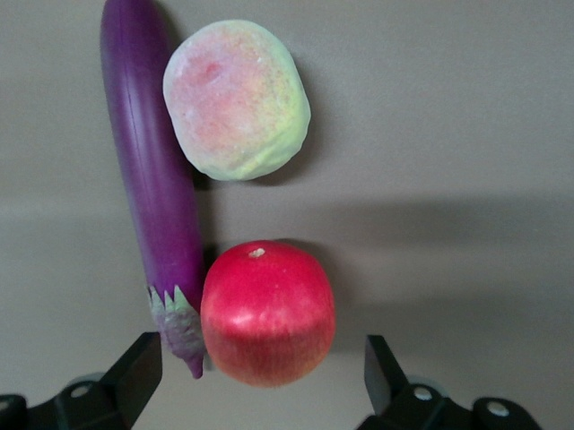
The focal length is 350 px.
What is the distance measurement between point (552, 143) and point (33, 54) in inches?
12.94

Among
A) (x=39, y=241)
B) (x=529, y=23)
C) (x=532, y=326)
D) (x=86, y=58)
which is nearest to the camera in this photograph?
(x=529, y=23)

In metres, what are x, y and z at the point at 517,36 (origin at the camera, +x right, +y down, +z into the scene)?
(0.122, -0.097, 0.185)

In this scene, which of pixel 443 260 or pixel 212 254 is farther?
pixel 212 254

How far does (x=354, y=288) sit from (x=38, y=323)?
24.6cm

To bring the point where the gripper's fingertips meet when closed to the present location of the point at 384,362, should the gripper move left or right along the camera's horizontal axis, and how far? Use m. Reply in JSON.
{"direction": "right", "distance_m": 0.044}

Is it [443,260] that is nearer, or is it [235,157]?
[235,157]

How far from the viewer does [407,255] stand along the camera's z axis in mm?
212

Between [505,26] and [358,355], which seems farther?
[358,355]

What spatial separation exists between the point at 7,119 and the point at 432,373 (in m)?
0.34

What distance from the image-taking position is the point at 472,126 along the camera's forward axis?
19.5 cm

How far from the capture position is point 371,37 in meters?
0.20

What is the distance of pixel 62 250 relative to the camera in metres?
0.25

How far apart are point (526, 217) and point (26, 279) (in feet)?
1.14

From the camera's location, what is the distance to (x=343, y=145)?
8.23 inches

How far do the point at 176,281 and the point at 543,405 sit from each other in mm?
233

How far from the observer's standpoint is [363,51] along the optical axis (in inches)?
7.83

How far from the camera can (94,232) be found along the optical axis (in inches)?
9.76

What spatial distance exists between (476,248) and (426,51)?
11.7cm

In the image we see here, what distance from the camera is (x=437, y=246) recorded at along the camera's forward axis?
0.21 m

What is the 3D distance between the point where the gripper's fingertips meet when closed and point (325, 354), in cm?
3.4

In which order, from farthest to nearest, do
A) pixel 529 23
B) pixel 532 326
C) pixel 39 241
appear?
pixel 39 241, pixel 532 326, pixel 529 23

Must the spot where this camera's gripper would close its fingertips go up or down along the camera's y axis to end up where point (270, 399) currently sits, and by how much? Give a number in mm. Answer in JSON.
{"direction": "down", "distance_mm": 69}

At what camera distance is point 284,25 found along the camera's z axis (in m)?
0.20

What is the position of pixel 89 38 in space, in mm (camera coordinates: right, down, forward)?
(-131, -116, 225)

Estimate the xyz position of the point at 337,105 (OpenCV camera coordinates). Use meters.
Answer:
(0.029, -0.066, 0.206)

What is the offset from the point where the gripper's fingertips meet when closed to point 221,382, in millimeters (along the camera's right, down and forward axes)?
(-37, 59, 83)
